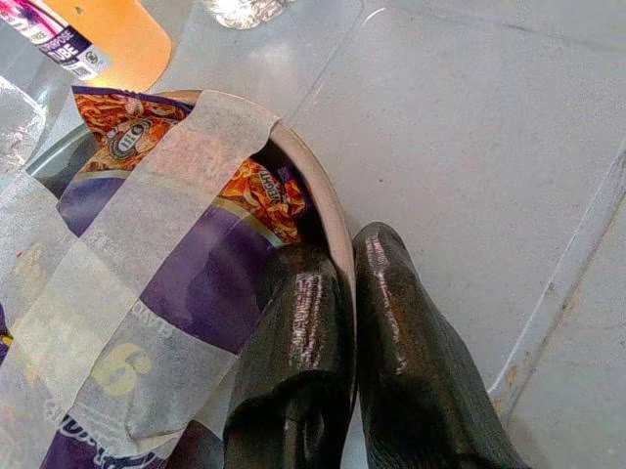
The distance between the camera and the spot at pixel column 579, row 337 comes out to 9.1 centimetres.
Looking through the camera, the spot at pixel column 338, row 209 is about 9.7 centimetres away.
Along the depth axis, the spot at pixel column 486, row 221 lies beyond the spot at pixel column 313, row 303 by 4.3 centimetres.
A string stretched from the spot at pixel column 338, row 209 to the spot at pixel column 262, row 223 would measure 2.1 centimetres.
